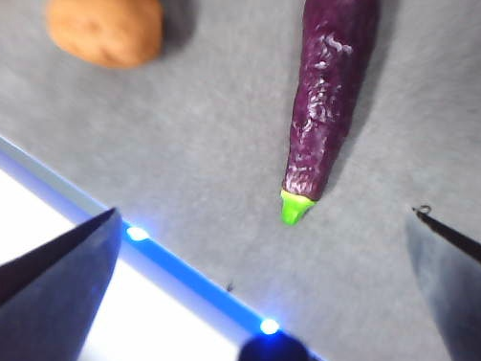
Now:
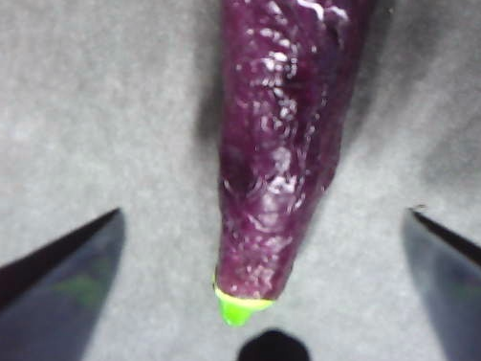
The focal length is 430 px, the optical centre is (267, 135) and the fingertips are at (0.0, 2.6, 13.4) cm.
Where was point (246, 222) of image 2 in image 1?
[301, 144]
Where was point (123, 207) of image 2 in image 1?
[239, 154]
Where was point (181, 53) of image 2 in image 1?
[282, 73]
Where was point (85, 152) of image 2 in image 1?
[227, 122]
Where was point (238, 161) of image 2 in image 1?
[300, 112]
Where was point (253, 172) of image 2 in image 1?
[307, 116]
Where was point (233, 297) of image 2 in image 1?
[291, 194]
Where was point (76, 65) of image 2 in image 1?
[232, 77]
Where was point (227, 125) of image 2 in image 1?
[297, 95]
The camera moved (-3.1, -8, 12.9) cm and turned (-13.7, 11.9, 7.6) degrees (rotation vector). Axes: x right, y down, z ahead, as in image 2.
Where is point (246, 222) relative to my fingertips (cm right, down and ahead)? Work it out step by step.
Match in image 1: (301, 144)
Lens distortion: small
Corrected for the turn = (301, 144) rotated by (13.7, -11.9, -7.6) degrees = (205, 41)
Parallax in y = 41 - 222 = -181 px
Pixels from centre = 41 - 135 = -94 px
Depth = (focal length × move down - pixels from centre × move ahead) / parallax = (430 × (-8) - (-94) × 12.9) / (-181) = (-3440 - (-1212.6)) / (-181) = -2227.4 / (-181) = 12.3 cm
Right of the camera = (x - centre x) × depth / focal length = (246 - 267) × 12.3 / 430 = -0.6 cm
Down from the camera = (y - centre y) × depth / focal length = (222 - 135) × 12.3 / 430 = 2.5 cm
Offset = (right, down, depth) - fingertips = (-0.6, 2.5, 12.3) - (0.0, 2.6, 13.4) = (-0.6, -0.1, -1.1) cm
Is that point where the fingertips would close? yes
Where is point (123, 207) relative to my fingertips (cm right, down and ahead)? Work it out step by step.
Match in image 1: (239, 154)
Lens distortion: small
Corrected for the turn = (239, 154) rotated by (13.7, -11.9, -7.6) degrees = (141, 59)
Parallax in y = 59 - 207 = -148 px
Pixels from centre = 59 - 135 = -76 px
Depth = (focal length × move down - pixels from centre × move ahead) / parallax = (430 × (-8) - (-76) × 12.9) / (-148) = (-3440 - (-980.4)) / (-148) = -2459.6 / (-148) = 16.6 cm
Right of the camera = (x - centre x) × depth / focal length = (123 - 267) × 16.6 / 430 = -5.6 cm
Down from the camera = (y - centre y) × depth / focal length = (207 - 135) × 16.6 / 430 = 2.8 cm
Offset = (right, down, depth) - fingertips = (-5.6, 2.8, 16.6) - (0.0, 2.6, 13.4) = (-5.6, 0.2, 3.2) cm
Is that point where the fingertips would close? no
